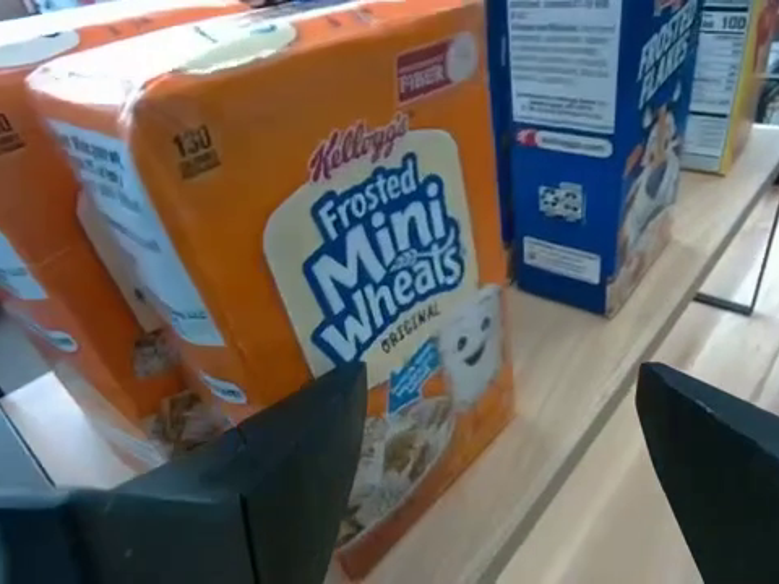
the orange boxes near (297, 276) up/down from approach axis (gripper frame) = 27 mm up.
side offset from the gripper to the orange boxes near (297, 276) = 38 mm left.
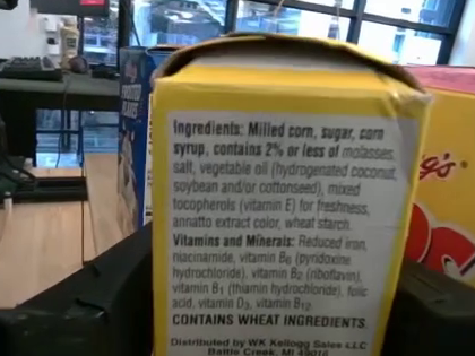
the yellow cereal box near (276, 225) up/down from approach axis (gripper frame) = 25 mm up.
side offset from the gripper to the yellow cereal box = 1 mm right.
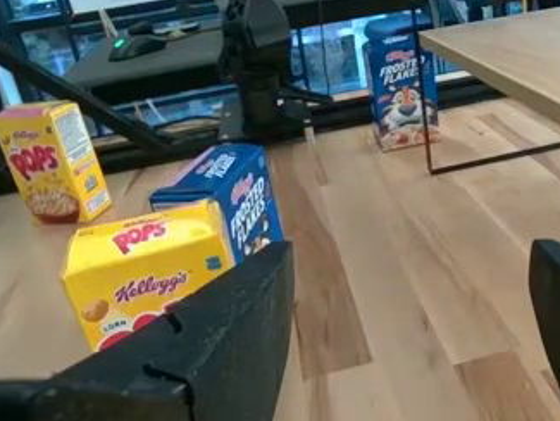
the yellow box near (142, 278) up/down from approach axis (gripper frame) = 84 mm down.
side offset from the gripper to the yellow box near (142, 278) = 115 mm left.
